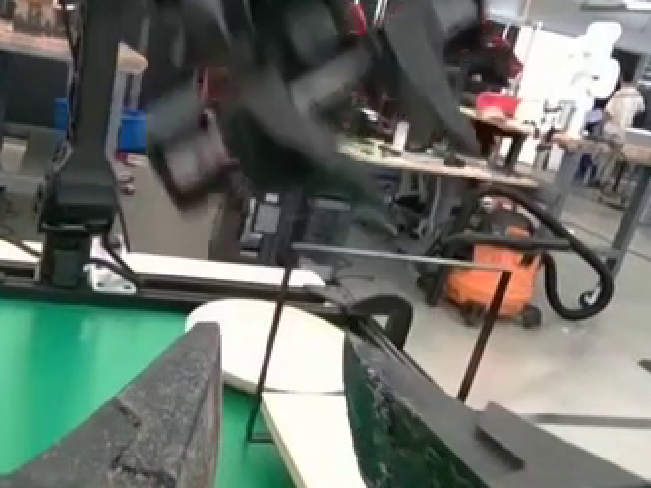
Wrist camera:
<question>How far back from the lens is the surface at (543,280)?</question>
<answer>Approximately 3.55 meters</answer>
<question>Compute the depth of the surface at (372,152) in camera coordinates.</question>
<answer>Approximately 3.37 meters</answer>
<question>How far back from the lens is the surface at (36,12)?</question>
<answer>Approximately 2.88 meters</answer>
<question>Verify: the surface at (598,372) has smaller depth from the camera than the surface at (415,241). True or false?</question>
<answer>True</answer>
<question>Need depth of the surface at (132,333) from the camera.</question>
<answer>Approximately 0.64 meters</answer>
